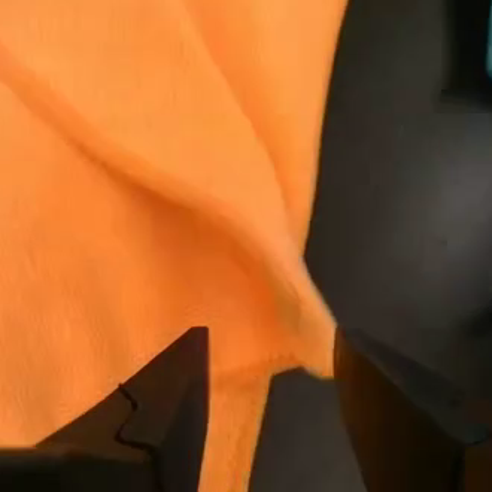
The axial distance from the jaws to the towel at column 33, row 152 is 27 mm.
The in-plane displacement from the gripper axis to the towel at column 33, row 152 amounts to 60 mm to the left and 41 mm up.
